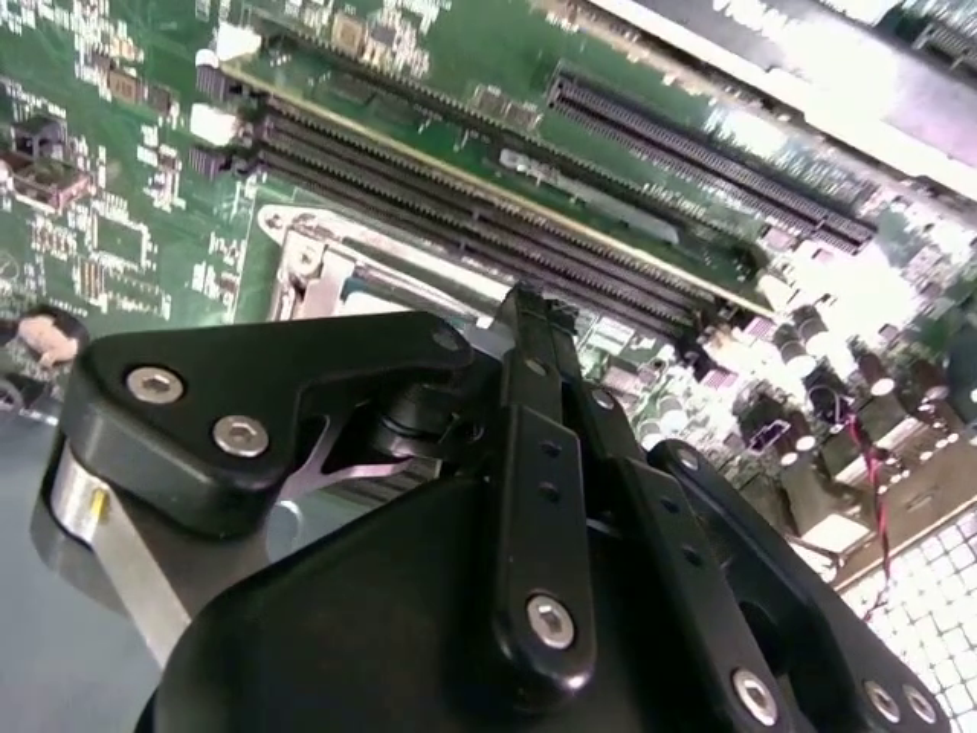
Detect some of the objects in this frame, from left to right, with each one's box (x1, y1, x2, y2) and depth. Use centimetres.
- green motherboard: [0, 0, 977, 447], 15.1 cm
- silver metal bar: [588, 0, 977, 199], 7.9 cm
- white mesh panel: [844, 510, 977, 733], 16.7 cm
- red wire: [847, 415, 892, 622], 18.8 cm

